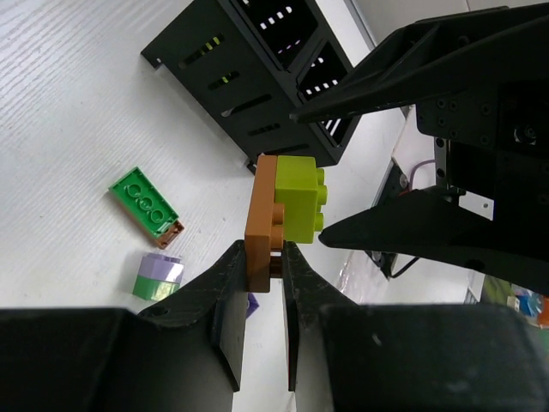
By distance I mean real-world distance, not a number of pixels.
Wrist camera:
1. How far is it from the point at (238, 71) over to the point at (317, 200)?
18.9 centimetres or so.
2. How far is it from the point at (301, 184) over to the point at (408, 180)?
61.2 centimetres or so.
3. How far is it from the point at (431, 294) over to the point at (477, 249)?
69.5 centimetres or so.
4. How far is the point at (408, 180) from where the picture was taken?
Close to 69.8 centimetres.
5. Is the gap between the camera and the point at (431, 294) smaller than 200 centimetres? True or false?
true
